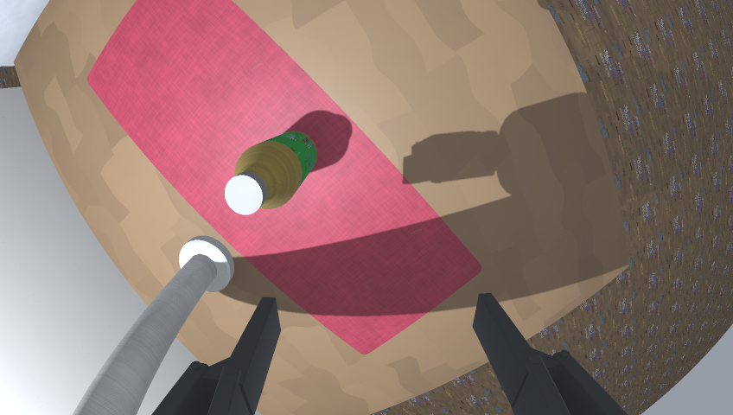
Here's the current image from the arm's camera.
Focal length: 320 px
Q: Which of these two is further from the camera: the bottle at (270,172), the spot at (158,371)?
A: the spot at (158,371)
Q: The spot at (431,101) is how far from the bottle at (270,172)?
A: 23.8cm
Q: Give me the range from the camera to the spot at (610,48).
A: 112.9cm
